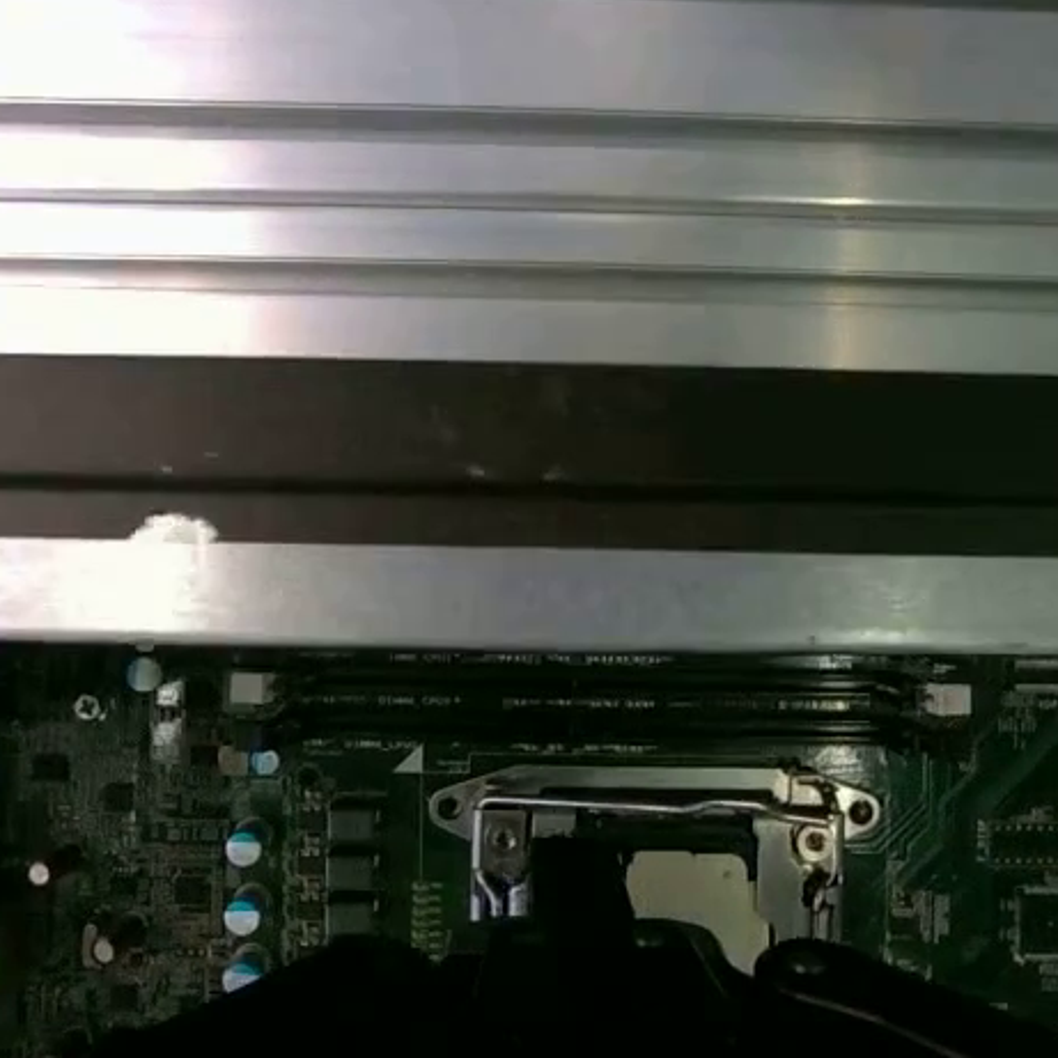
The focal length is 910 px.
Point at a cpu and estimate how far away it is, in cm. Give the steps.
Position in the image: (694, 887)
Endpoints: (635, 858), (767, 927)
Apparent span = sqrt((767 - 635)**2 + (927 - 858)**2) = 149 px
True span ~ 3.4 cm
Distance = focal length * true span / apparent span = 910 * 3.4 / 149 = 20.8 cm
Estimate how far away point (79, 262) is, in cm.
22.4
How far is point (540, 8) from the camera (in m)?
0.224
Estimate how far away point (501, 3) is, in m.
0.224
